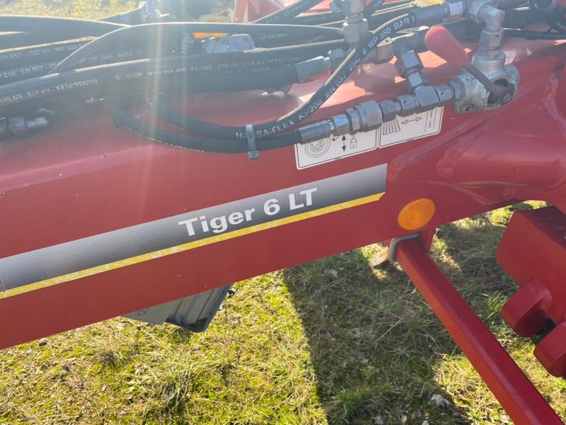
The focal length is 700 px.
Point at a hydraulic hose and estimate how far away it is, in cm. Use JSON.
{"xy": [304, 108], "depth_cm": 82.3}
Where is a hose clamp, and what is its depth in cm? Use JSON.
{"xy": [251, 143], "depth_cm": 81.7}
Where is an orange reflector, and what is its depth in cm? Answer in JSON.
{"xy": [416, 214], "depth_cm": 99.4}
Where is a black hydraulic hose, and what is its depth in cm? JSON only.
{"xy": [180, 33], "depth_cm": 87.2}
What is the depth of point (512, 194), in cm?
102.1
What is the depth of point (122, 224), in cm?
83.0
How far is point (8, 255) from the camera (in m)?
0.809
